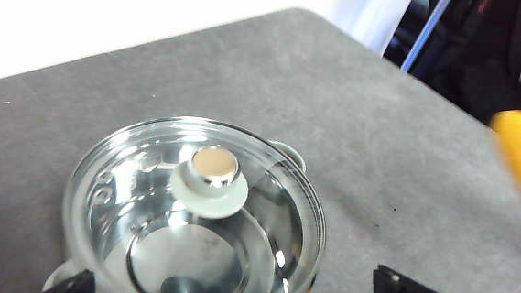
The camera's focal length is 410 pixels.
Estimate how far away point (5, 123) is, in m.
0.589
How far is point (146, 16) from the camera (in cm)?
76.7
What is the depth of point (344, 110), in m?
0.779
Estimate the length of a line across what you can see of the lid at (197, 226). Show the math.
True size ≈ 23.8 cm
Edge pixels: (68, 184), (316, 266)
Size in the image = √((316 - 68)² + (266 - 184)²) = 261 px
